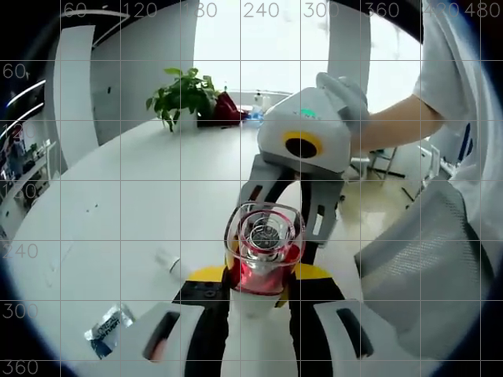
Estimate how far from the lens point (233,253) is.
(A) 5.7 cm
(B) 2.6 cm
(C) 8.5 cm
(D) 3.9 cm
(C) 8.5 cm
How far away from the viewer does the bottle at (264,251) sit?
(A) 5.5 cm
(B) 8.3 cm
(B) 8.3 cm
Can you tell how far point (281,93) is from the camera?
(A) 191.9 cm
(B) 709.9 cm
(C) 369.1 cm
(A) 191.9 cm
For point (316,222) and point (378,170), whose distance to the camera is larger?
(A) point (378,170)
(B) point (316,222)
(A) point (378,170)
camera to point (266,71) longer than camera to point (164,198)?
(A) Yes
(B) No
(A) Yes
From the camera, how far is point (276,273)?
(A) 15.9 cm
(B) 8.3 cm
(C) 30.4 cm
(B) 8.3 cm
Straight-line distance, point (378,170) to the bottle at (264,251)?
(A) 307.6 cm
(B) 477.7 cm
(A) 307.6 cm
